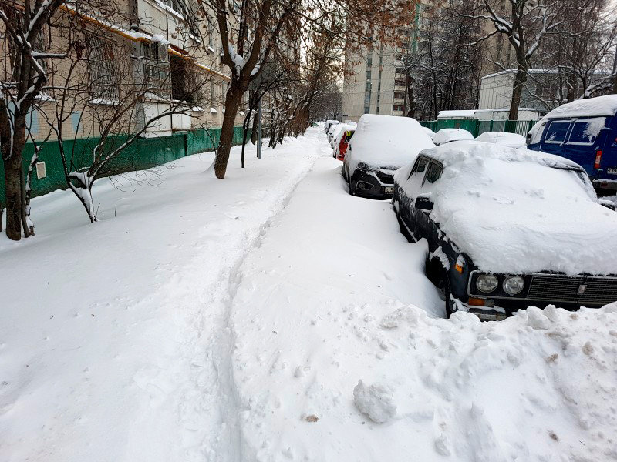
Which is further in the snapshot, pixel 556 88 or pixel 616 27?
pixel 556 88

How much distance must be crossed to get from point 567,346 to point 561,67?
24.3 m

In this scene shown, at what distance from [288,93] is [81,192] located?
57.3 ft

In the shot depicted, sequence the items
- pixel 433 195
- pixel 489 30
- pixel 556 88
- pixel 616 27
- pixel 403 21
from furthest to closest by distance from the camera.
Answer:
pixel 489 30
pixel 556 88
pixel 616 27
pixel 403 21
pixel 433 195

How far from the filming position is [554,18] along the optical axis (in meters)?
22.1

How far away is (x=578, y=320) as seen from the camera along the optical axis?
8.86ft

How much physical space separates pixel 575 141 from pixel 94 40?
36.8 ft

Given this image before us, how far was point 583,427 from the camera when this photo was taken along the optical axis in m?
2.11

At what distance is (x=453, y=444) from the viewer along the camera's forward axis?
2.10 meters

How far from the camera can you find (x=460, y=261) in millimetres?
3582

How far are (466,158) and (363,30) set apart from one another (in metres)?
5.51

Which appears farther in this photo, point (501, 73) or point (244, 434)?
point (501, 73)

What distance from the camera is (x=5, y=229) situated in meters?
6.61

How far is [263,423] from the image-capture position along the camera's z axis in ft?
7.78

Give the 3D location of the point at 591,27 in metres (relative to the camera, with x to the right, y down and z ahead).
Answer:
(13.98, -10.09, 19.61)

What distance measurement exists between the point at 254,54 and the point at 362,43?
2961 mm

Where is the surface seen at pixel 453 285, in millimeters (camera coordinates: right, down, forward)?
(1343, 505, 3682)

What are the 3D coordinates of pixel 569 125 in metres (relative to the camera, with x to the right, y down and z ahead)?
(6.76, -2.72, 10.26)

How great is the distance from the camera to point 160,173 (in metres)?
12.7

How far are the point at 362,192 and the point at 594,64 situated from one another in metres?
19.3

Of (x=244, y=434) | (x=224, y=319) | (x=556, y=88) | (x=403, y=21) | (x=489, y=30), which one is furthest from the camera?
(x=489, y=30)

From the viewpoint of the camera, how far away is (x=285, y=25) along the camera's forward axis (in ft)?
29.8

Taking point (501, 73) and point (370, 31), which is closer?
point (370, 31)
